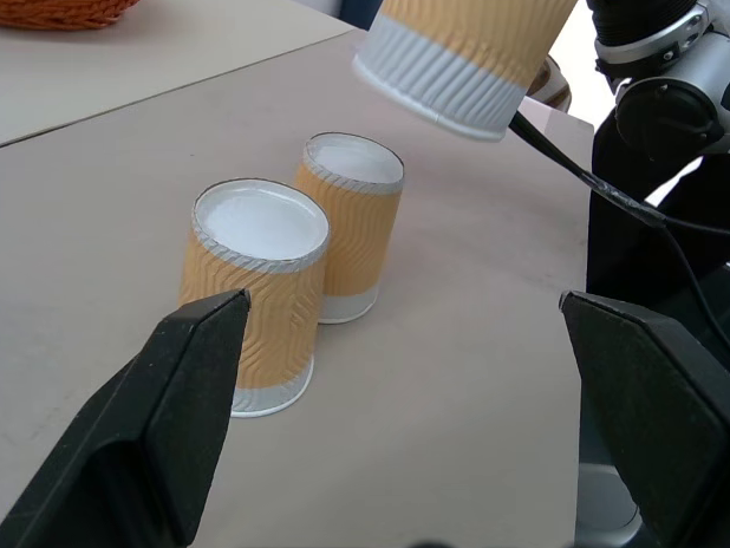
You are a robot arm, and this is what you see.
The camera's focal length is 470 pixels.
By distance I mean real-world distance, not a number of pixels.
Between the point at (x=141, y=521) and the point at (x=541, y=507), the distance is 0.195 m.
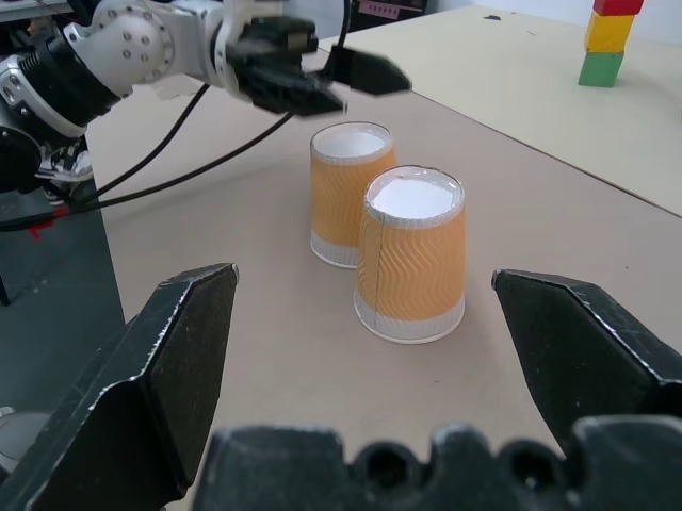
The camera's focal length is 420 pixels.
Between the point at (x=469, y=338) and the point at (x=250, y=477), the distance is 0.224 m.
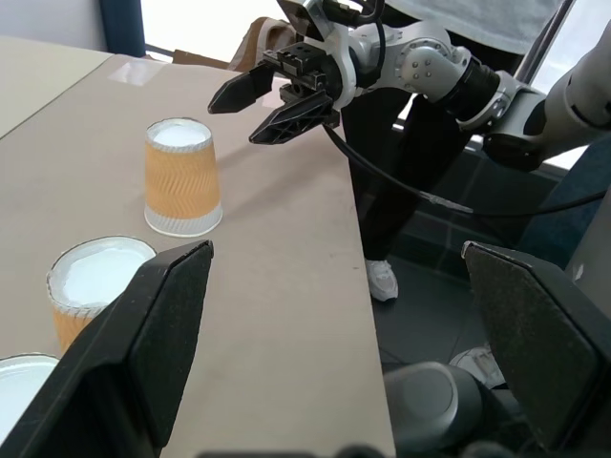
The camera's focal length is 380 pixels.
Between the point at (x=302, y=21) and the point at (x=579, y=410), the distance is 0.335 m.
